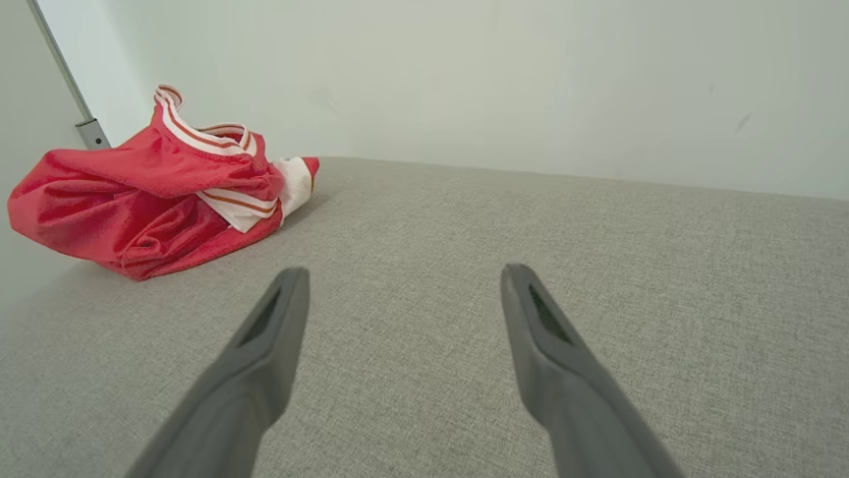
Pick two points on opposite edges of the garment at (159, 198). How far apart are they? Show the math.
Actual size ≈ 13.5 cm
Edges: (122, 274), (194, 128)
Size in pixels = √((194 − 122)² + (274 − 128)²) = 163 px
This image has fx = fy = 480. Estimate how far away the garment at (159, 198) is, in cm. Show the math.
Depth = focal length × actual size / size in pixels = 480 × 13.5 / 163 = 39.8 cm
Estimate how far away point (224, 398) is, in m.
0.078
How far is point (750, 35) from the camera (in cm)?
45.5
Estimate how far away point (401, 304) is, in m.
0.294
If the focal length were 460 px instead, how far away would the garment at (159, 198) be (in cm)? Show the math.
Depth = focal length × actual size / size in pixels = 460 × 13.5 / 163 = 38.1 cm
